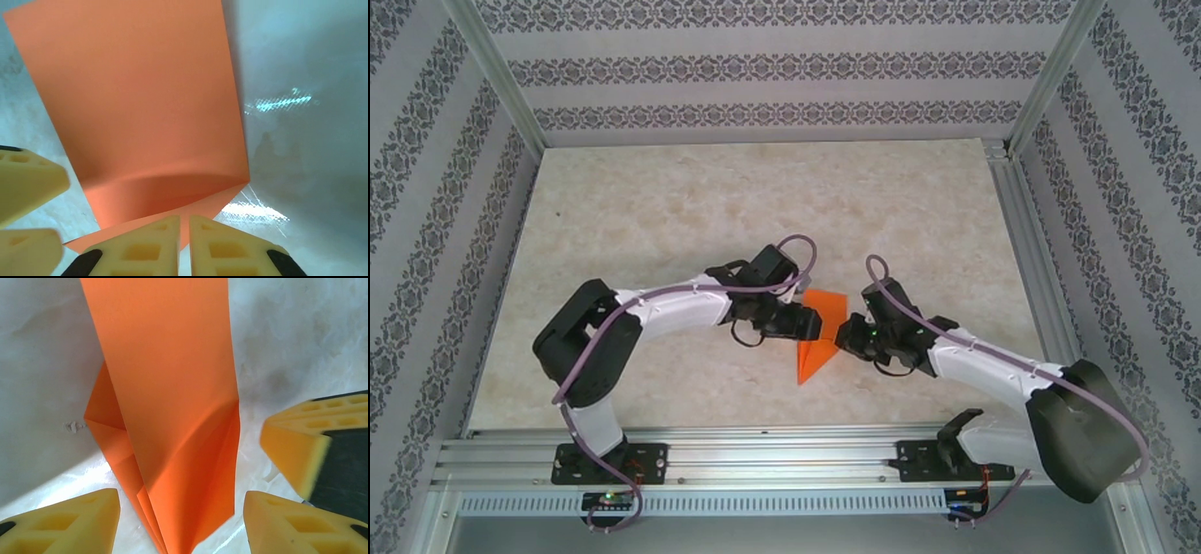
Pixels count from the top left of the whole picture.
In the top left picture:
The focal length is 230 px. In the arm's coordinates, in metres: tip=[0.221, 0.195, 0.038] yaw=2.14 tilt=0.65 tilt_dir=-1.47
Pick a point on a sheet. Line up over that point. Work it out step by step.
Sheet: at (138, 97)
Spot straight below the gripper: (215, 201)
Gap right in the picture ≈ -0.043 m
Gap up in the picture ≈ 0.053 m
Picture right, in the arm's axes = (cos(yaw), sin(yaw)) = (cos(2.14), sin(2.14)) = (-0.539, 0.842)
Picture up, in the arm's axes = (-sin(yaw), cos(yaw)) = (-0.842, -0.539)
Move = gap right · picture right + gap up · picture up = -0.043 · (-0.539, 0.842) + 0.053 · (-0.842, -0.539) = (-0.021, -0.065) m
New position = tip + move = (0.221, 0.195) + (-0.021, -0.065) = (0.200, 0.130) m
Length of the move = √((-0.021)² + (-0.065)²) = 0.068 m
Lined up before the move (within 0.02 m)? 0.068 ≥ 0.02, so no
